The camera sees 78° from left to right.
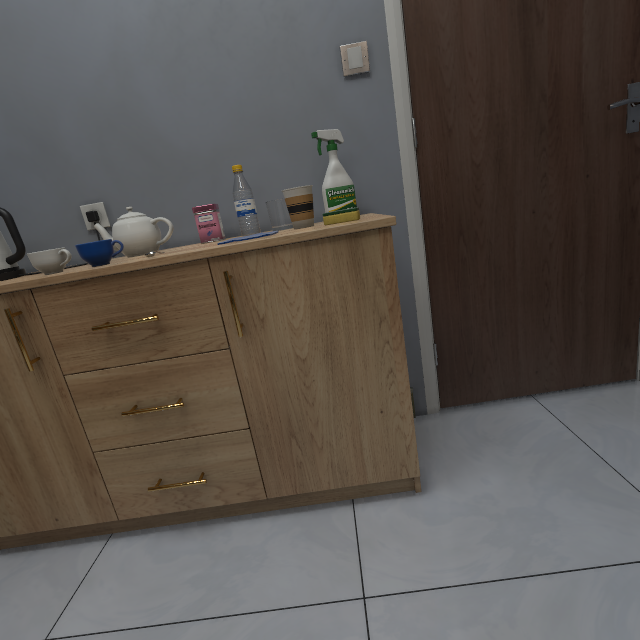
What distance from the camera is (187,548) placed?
3.722ft

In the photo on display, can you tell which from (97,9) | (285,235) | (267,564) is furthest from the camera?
(97,9)

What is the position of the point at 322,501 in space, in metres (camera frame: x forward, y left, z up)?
(1.212, -0.008, -0.560)

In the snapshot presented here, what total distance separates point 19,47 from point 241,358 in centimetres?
121.9

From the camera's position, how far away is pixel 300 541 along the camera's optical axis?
109.0 centimetres

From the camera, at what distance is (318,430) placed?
110.7cm

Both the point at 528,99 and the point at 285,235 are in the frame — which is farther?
the point at 528,99

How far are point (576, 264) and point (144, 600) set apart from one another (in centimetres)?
171.8

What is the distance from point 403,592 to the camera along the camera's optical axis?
35.55 inches

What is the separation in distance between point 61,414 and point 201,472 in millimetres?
418

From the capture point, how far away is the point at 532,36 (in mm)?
1240

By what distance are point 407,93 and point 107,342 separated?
118.1 cm

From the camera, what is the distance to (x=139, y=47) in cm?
123.2

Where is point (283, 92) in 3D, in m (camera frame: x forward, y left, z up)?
(1.268, 0.118, 0.734)

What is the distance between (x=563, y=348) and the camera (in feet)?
5.023

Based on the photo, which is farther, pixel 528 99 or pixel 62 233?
pixel 62 233

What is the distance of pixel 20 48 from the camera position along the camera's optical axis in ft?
4.042

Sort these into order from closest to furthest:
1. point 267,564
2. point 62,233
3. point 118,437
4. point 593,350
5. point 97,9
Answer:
point 267,564
point 118,437
point 97,9
point 62,233
point 593,350

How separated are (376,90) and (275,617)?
1.494 m

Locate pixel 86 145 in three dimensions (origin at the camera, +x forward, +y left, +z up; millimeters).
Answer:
(1310, 779, 582)

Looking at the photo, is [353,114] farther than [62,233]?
No

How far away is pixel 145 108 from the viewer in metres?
1.280

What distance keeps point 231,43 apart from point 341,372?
42.32 inches
